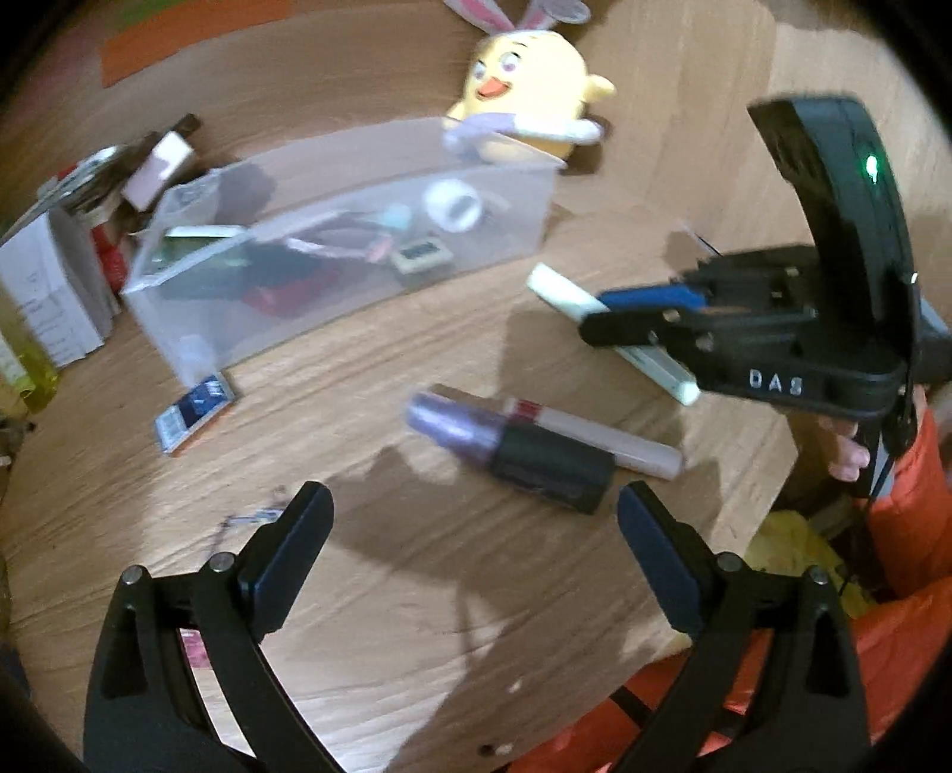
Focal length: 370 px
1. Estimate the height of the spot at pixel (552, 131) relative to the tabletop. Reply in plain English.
Its height is 7.0 centimetres.
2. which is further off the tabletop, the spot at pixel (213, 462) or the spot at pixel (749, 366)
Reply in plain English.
It's the spot at pixel (749, 366).
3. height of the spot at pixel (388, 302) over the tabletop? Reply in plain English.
It's 0.0 centimetres up.
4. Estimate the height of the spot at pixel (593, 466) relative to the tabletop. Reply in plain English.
Its height is 2.6 centimetres.
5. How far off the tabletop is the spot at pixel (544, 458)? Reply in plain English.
Its height is 2.3 centimetres.
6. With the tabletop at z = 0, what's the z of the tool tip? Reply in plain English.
I'd estimate 1.9 centimetres.
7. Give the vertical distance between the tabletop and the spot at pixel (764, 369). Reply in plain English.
Its height is 7.9 centimetres.
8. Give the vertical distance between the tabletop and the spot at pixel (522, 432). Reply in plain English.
Its height is 2.3 centimetres.
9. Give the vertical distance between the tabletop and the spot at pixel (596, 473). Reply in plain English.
It's 2.5 centimetres up.
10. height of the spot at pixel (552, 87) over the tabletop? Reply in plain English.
It's 11.3 centimetres up.
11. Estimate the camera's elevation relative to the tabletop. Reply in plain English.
It's 14.3 centimetres up.
